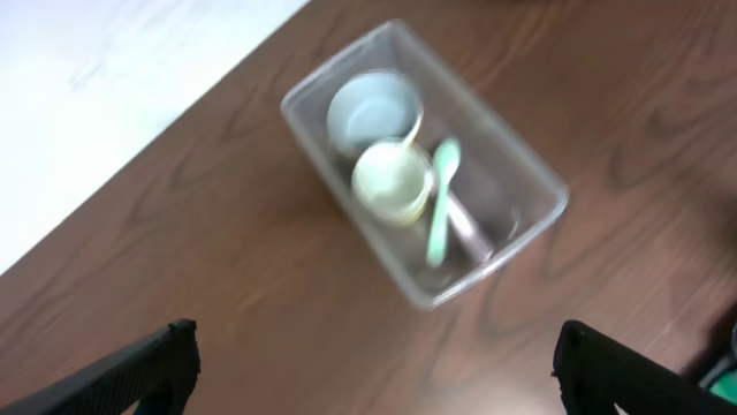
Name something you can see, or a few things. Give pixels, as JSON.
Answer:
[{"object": "container", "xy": [342, 190]}]

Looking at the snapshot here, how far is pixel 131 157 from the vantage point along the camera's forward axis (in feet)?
2.04

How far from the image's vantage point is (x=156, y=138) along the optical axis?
62.9 cm

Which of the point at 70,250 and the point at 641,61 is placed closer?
the point at 641,61

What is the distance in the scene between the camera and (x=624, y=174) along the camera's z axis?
454mm

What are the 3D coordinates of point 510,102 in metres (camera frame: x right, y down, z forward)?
(0.193, -0.147, 0.515)

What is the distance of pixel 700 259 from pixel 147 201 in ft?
2.46

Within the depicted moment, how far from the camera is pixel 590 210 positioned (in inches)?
17.76

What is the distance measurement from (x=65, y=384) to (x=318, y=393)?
438 millimetres

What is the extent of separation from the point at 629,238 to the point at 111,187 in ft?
2.51

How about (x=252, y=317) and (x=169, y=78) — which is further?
(x=169, y=78)

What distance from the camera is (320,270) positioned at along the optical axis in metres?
0.50

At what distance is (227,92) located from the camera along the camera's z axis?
2.055 feet

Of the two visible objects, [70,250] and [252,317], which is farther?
[70,250]

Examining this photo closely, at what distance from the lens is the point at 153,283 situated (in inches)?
21.62

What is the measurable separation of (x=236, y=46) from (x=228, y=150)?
0.18 metres

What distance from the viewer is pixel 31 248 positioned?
612mm

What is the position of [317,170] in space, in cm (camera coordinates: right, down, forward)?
(-7.8, -5.6, 54.7)
